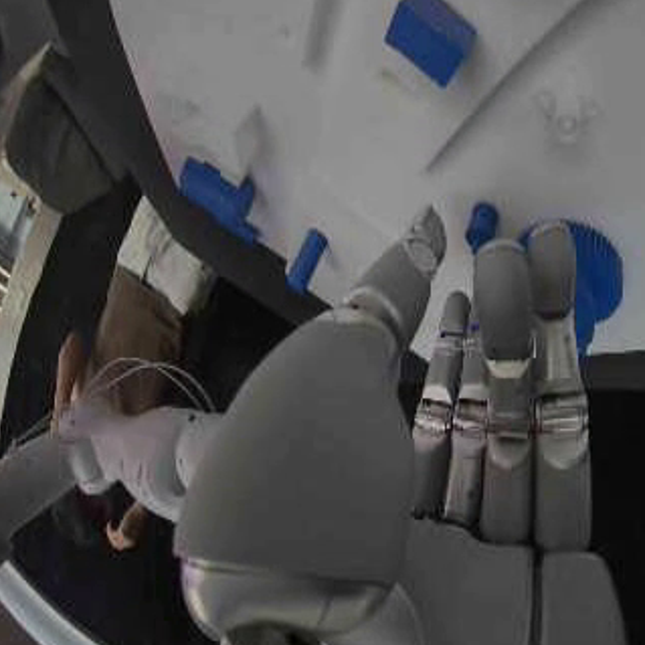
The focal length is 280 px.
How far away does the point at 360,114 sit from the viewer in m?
0.113

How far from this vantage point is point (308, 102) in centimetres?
12.6

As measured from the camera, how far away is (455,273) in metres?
0.169

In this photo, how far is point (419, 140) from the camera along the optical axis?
0.104 meters

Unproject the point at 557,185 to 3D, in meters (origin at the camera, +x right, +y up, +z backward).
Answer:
(0.093, 0.050, -0.080)

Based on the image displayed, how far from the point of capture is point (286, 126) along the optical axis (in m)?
0.149

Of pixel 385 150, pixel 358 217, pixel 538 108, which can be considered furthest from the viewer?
pixel 358 217

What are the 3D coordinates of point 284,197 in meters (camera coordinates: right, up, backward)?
(-0.032, 0.079, -0.212)

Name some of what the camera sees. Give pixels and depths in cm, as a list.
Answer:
- blue toothed disc (581, 273): 8.5 cm

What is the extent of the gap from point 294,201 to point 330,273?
0.064m

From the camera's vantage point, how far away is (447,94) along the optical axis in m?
0.080

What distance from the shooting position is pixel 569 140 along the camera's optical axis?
65 millimetres

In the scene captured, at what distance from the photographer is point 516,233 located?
0.374 ft

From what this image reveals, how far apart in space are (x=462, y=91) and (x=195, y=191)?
0.218m

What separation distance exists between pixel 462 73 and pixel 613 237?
89mm

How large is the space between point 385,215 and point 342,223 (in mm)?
29

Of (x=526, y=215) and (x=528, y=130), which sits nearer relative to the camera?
(x=528, y=130)

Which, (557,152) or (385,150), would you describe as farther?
(385,150)
